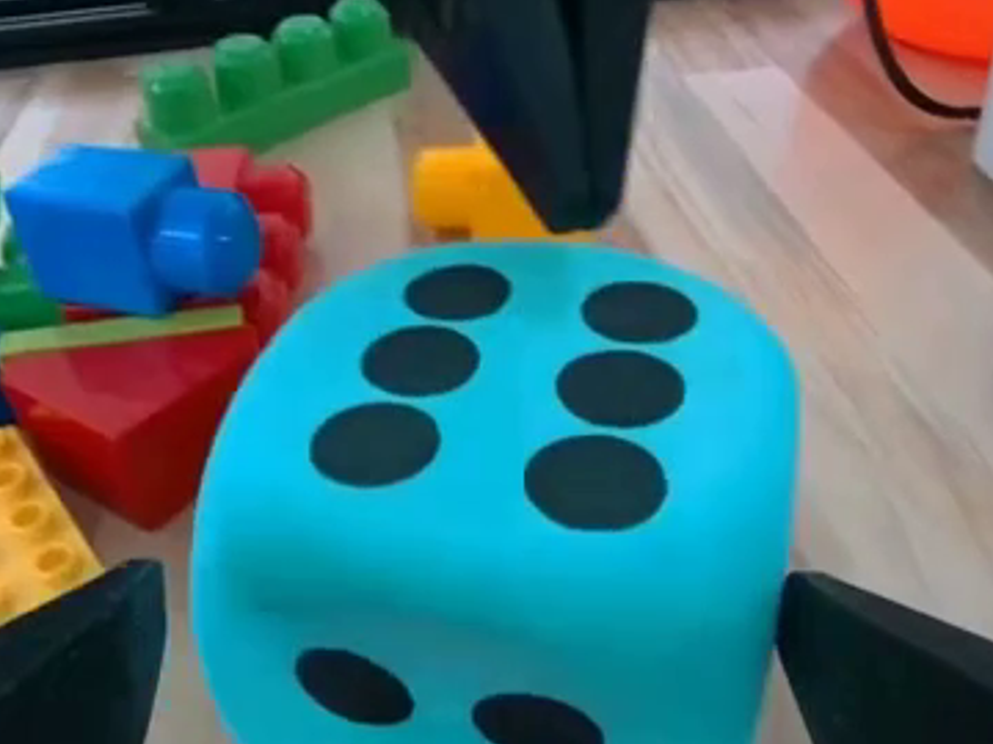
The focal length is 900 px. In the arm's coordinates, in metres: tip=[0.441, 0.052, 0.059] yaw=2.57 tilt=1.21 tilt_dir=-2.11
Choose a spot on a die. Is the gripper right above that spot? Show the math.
Die: at (492, 546)
Where the gripper would land: (480, 601)
Offset right in the image ≈ 0.001 m
Offset up in the image ≈ 0.000 m
Image right, in the arm's axes = (cos(yaw), sin(yaw)) = (cos(2.57), sin(2.57)) = (-0.841, 0.541)
Image up, in the arm's axes = (-sin(yaw), cos(yaw)) = (-0.541, -0.841)
Move = offset right × image right + offset up × image up = 0.001 × (-0.841, 0.541) + 0.000 × (-0.541, -0.841) = (-0.001, 0.001) m
New position = tip + move = (0.441, 0.052) + (-0.001, 0.001) = (0.440, 0.053) m
Length of the move = √((-0.001)² + 0.001²) = 0.001 m
Lined up (within 0.02 m)? 0.001 < 0.02, so yes
